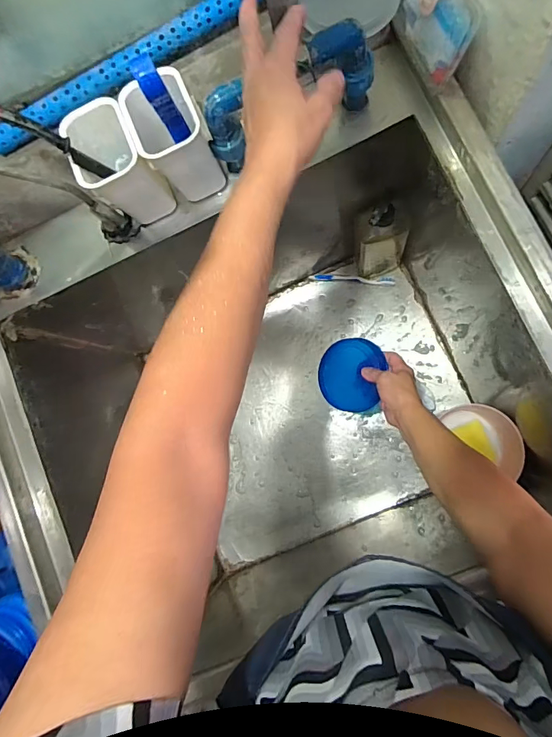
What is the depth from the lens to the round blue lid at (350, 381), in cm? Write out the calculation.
Opposite edges: (352, 337), (353, 413)
True size across the line of sight: about 12.6 cm
Size in pixels = sqrt((353 - 352)^2 + (413 - 337)^2) = 76 px
Focal length: about 410 px
Depth = focal length * true size / size in pixels = 410 * 12.6 / 76 = 68.0 cm
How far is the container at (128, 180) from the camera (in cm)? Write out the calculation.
Opposite edges: (76, 109), (149, 224)
True size across the line of sight: about 16.0 cm
Size in pixels = sqrt((149 - 76)^2 + (224 - 109)^2) = 136 px
Depth = focal length * true size / size in pixels = 410 * 16.0 / 136 = 48.2 cm
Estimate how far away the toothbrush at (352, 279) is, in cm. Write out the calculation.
Opposite edges: (309, 276), (395, 282)
True size across the line of sight: about 18.4 cm
Size in pixels = sqrt((395 - 309)^2 + (282 - 276)^2) = 86 px
Depth = focal length * true size / size in pixels = 410 * 18.4 / 86 = 87.7 cm
